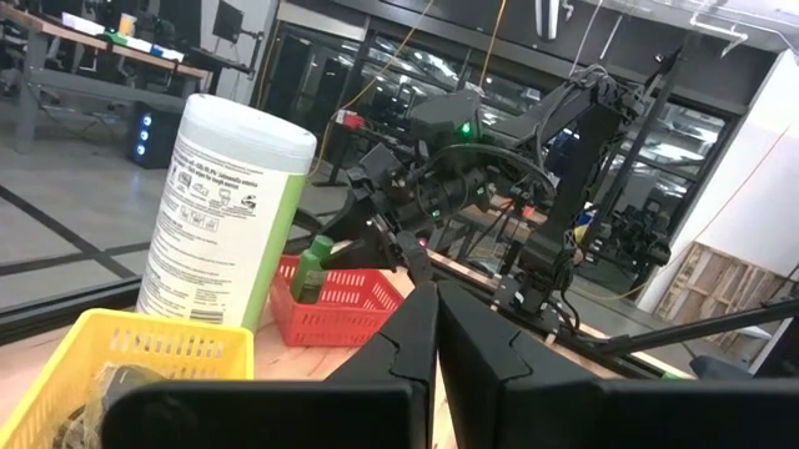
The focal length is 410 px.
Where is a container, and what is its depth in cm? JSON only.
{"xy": [242, 157], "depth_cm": 30.1}
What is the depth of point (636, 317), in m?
3.555
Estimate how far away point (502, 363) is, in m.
0.063
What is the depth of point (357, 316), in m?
0.434
